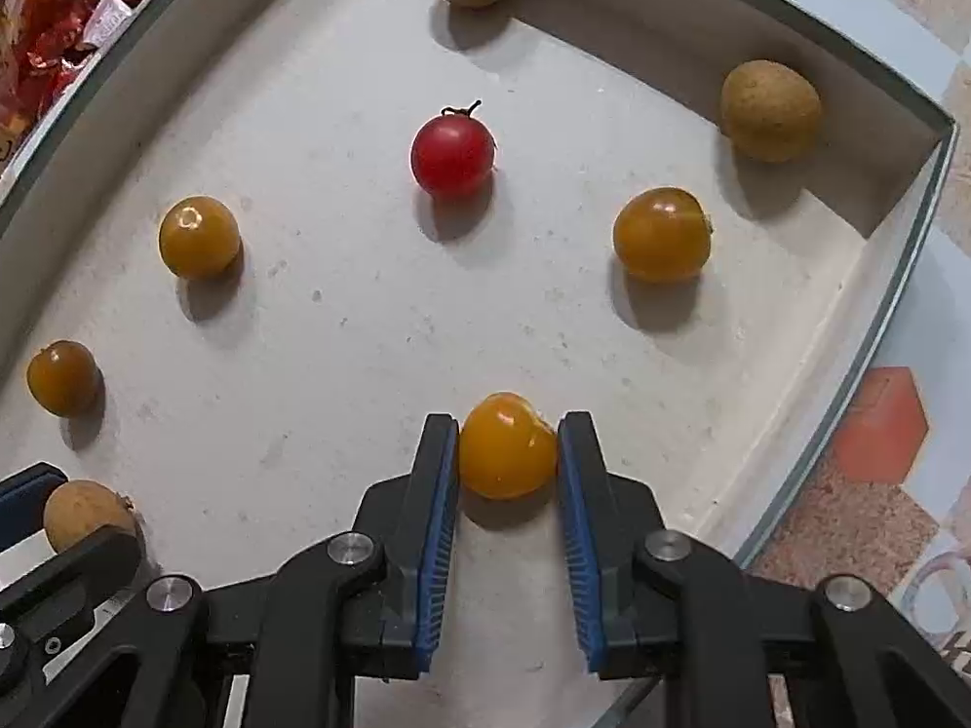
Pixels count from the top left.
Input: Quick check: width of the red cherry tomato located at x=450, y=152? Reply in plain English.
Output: The estimated width of the red cherry tomato located at x=450, y=152 is 2.0 cm.
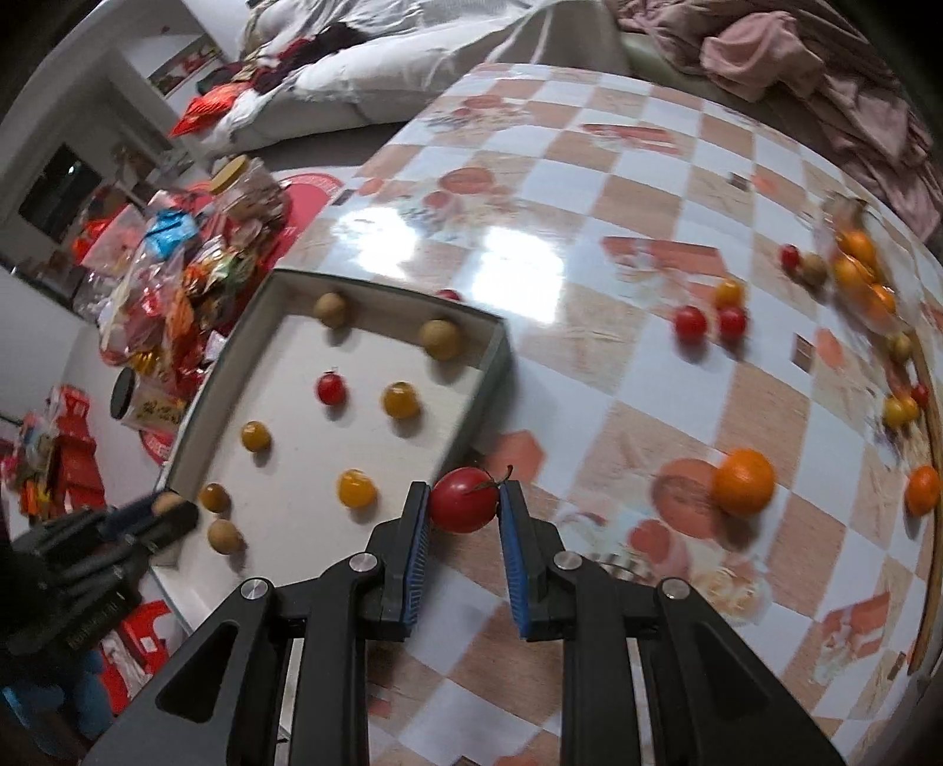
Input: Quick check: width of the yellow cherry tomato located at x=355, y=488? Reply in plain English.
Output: The estimated width of the yellow cherry tomato located at x=355, y=488 is 2.3 cm.
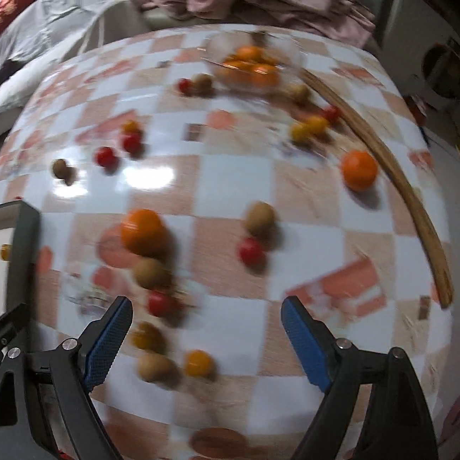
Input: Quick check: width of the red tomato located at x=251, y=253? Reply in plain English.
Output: The estimated width of the red tomato located at x=251, y=253 is 1.8 cm.
